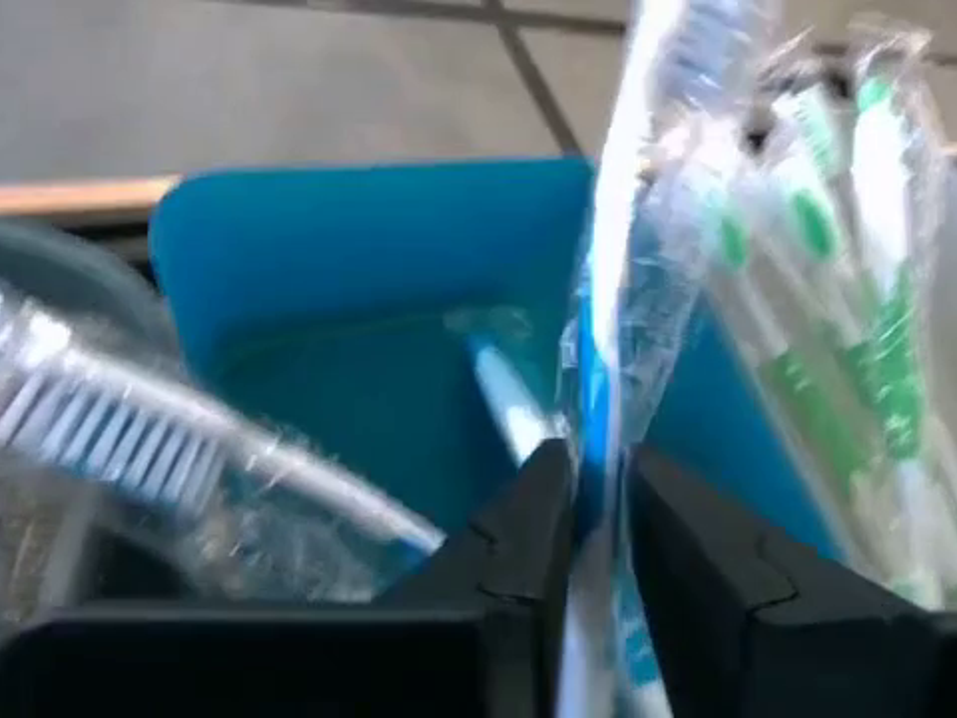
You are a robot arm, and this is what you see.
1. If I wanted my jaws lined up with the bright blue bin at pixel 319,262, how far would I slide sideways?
Left by 6.7 centimeters.
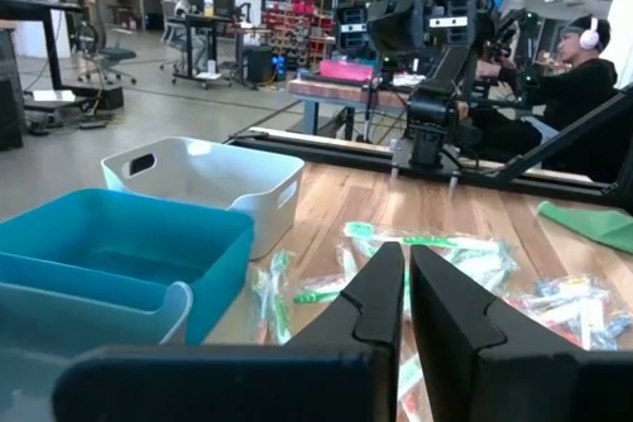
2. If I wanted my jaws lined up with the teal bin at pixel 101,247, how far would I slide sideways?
Left by 29.4 centimeters.
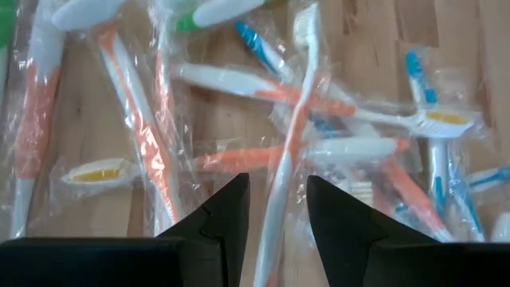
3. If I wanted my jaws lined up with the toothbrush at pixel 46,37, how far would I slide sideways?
Left by 12.3 centimeters.
